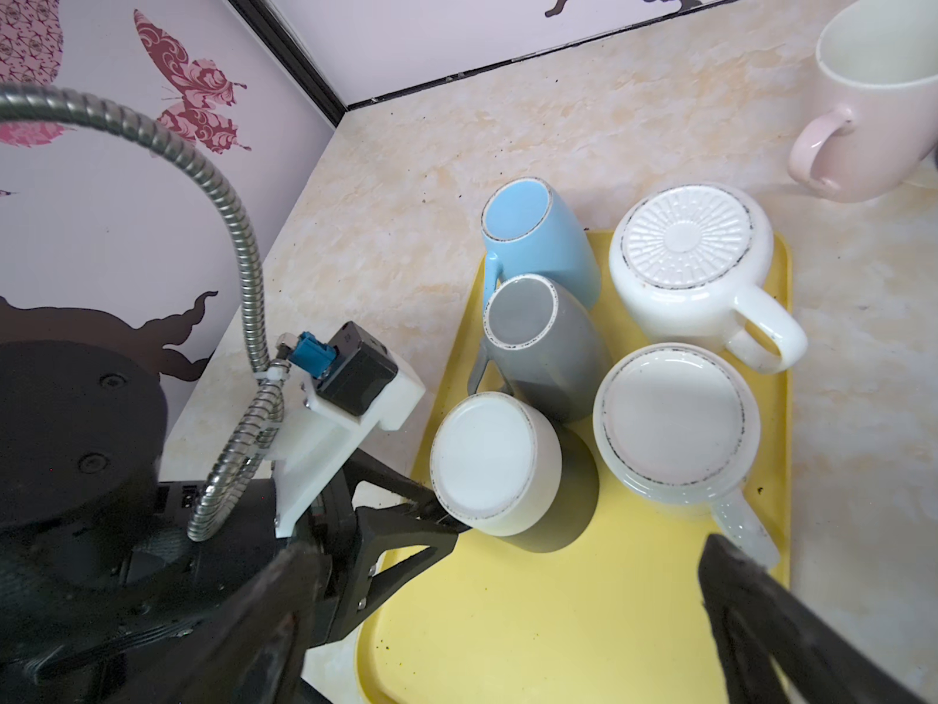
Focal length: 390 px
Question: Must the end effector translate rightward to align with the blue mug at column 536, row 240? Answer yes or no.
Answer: Yes.

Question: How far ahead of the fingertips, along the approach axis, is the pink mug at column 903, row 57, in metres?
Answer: 0.242 metres more.

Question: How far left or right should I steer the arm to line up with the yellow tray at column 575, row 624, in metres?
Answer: From here, 0.047 metres to the right.

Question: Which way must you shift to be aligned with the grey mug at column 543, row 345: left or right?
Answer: I'm going with right.

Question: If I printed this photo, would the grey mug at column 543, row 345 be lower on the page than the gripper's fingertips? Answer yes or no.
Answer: No.

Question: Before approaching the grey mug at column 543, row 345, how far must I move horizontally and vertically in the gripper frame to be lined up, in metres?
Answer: To line the gripper up with the grey mug at column 543, row 345 in its own frame, it should move 0.026 metres to the right and 0.026 metres down.

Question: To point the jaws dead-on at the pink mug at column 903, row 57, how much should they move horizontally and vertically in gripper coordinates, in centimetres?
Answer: Aligning the claw with the pink mug at column 903, row 57 in the tool frame takes 26.4 centimetres to the right and 12.3 centimetres up.

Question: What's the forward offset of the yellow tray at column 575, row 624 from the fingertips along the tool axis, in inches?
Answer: About 3.4 inches, forward only.

